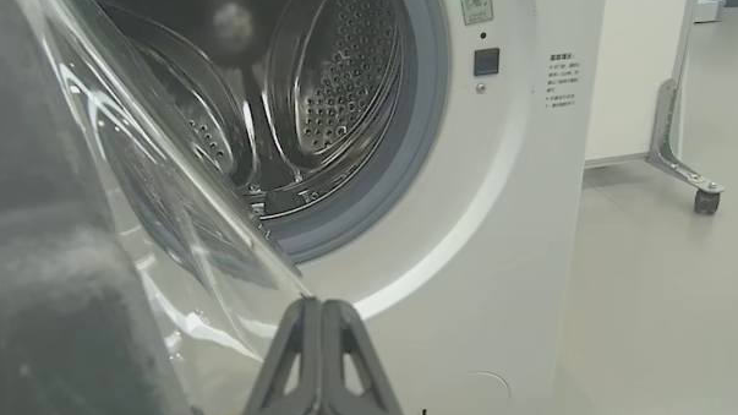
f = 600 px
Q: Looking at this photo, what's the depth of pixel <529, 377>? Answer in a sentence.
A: Pixel <529, 377> sits 66.9 cm from the camera.
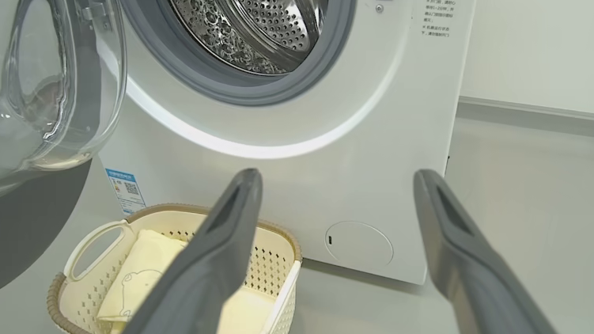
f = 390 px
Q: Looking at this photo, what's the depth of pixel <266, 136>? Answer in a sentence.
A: Pixel <266, 136> sits 56.1 cm from the camera.
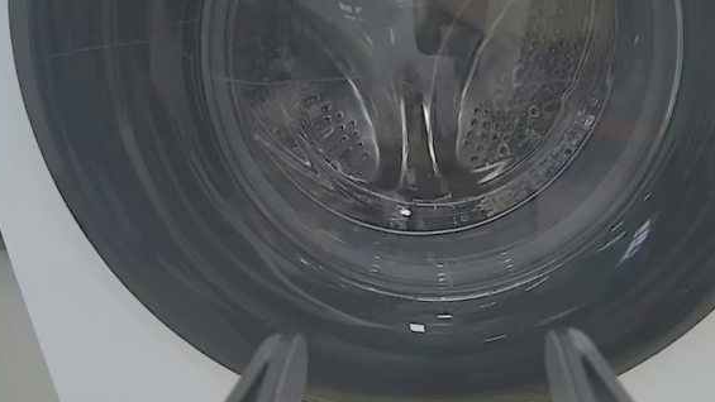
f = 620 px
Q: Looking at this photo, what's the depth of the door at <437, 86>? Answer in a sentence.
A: The door at <437, 86> sits 43.8 cm from the camera.
